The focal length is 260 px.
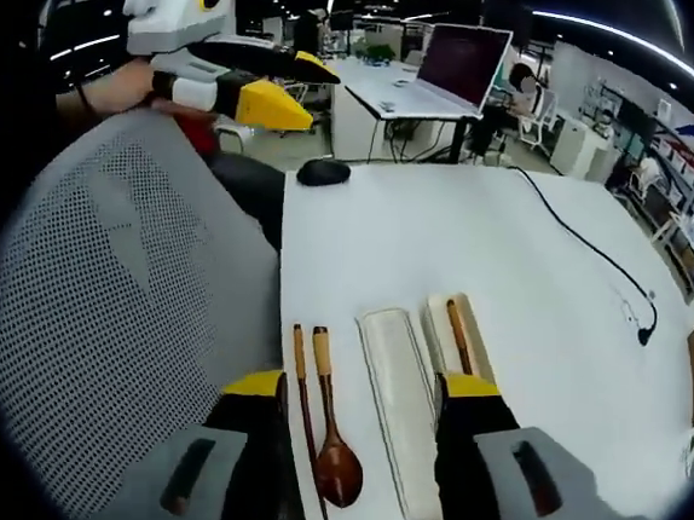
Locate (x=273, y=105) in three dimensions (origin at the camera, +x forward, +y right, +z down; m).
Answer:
(0.124, -0.043, -0.089)

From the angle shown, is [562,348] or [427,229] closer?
[562,348]

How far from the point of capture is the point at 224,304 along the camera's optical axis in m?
0.213

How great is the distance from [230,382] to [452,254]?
0.320 meters

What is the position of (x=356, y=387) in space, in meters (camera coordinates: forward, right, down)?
(0.227, 0.008, 0.124)

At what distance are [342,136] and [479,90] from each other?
170.3 cm

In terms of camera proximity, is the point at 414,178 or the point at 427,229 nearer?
the point at 427,229

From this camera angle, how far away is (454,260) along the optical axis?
1.111 ft

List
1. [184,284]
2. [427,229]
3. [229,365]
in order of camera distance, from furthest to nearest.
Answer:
1. [427,229]
2. [229,365]
3. [184,284]

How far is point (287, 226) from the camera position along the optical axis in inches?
15.03

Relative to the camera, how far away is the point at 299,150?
2.311m

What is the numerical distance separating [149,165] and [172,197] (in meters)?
0.036

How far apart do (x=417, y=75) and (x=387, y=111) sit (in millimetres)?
417

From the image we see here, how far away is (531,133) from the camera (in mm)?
1744

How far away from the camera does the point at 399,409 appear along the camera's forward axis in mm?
211

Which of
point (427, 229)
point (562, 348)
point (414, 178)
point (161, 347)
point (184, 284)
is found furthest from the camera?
point (414, 178)

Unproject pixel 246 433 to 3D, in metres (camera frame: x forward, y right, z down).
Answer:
(0.062, -0.032, 0.054)

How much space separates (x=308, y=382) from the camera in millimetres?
230

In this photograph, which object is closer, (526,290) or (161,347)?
(161,347)

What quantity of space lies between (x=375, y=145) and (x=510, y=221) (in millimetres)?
1890

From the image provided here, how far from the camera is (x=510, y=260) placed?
340mm

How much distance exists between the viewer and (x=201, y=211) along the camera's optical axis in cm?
20.9

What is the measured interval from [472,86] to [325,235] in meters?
0.521
